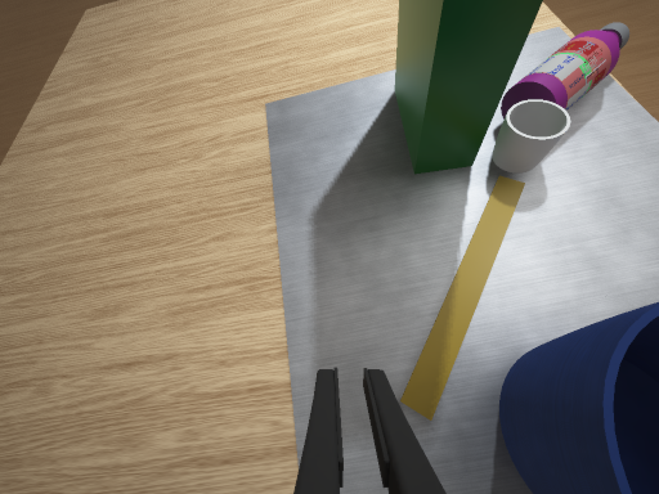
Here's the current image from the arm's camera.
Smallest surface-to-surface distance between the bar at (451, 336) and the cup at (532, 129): 0.4 in
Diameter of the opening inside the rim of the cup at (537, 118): 1.7 in
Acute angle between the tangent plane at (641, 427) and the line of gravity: 90 deg
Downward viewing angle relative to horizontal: 63 deg
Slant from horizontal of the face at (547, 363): 87 deg
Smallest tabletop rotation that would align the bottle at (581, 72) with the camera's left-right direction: 39 deg
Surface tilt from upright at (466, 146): 0 deg
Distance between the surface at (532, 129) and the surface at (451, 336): 8.5 in
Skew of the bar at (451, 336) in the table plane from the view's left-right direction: 59 deg
